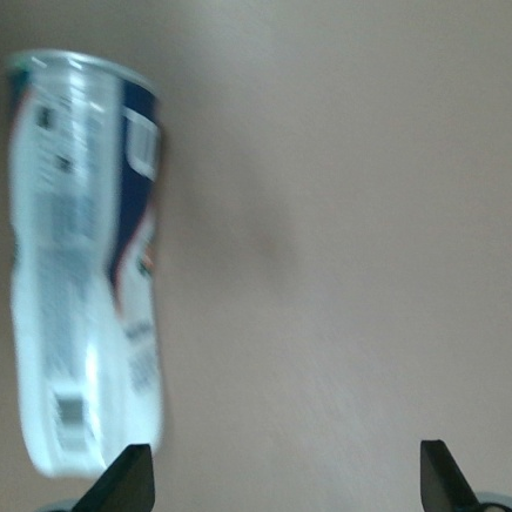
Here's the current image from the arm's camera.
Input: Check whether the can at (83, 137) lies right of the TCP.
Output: Nope
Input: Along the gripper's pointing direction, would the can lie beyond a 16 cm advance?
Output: Nope
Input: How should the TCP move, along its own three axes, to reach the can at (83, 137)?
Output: Left 10.2 cm / up 12.3 cm / forward 7.1 cm
